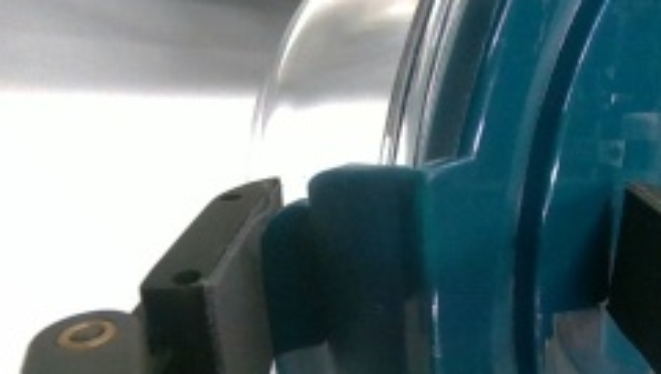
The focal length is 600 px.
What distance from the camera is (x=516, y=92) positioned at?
0.09 meters

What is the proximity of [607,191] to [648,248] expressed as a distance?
0.78 inches

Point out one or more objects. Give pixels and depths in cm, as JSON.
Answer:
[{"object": "teal lid", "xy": [574, 185], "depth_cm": 9.9}]

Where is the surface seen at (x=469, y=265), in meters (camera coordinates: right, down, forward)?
(0.021, 0.012, 0.086)

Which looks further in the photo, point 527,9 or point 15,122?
point 15,122

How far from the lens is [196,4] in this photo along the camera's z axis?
23.0 centimetres

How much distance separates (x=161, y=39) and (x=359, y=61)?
0.11 m

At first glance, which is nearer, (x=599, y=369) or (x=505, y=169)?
(x=505, y=169)

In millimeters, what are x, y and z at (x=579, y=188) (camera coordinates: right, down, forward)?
(44, 0, 101)

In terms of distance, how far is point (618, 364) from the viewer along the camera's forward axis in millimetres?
138

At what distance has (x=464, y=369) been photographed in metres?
0.09

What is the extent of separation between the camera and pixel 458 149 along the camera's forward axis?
87 millimetres

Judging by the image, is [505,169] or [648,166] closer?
[505,169]

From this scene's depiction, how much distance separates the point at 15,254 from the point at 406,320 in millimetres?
119

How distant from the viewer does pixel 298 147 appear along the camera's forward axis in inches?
5.37

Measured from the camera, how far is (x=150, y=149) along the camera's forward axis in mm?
196

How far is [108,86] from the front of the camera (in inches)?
7.73

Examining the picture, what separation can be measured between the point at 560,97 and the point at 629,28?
28mm
